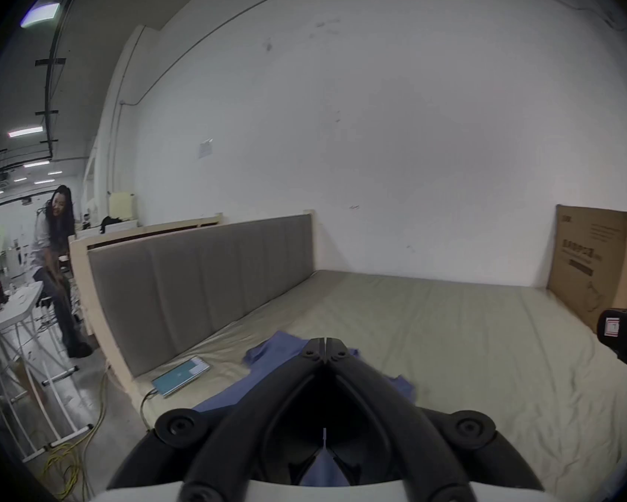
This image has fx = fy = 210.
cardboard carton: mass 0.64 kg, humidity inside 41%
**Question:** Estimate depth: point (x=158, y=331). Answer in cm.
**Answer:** 46.4 cm.

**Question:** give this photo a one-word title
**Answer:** bed

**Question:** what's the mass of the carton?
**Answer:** 0.64 kg

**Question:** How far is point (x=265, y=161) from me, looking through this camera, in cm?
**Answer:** 140.1 cm.

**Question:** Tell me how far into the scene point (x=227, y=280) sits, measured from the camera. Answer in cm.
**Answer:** 70.6 cm.

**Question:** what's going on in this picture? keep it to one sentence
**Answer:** a black gripper is over a bed with a crumpled blue cloth on it, with a cardboard box to the right and a person standing in the background on the left.

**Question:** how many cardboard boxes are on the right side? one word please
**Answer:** one

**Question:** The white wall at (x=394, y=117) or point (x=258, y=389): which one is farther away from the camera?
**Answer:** The white wall at (x=394, y=117).

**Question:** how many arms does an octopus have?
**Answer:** eight arms

